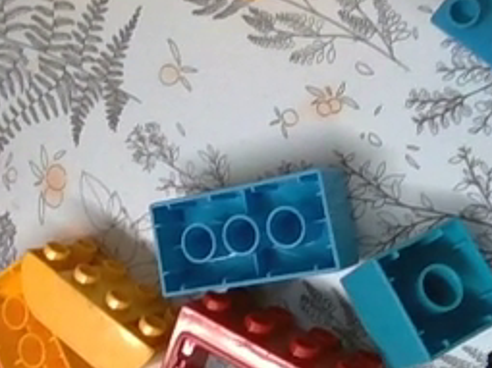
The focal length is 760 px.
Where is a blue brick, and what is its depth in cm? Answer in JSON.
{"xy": [253, 232], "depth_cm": 25.0}
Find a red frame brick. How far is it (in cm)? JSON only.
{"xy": [278, 341], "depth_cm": 23.0}
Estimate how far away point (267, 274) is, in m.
0.238
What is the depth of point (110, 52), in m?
0.301
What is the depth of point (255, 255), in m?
0.249
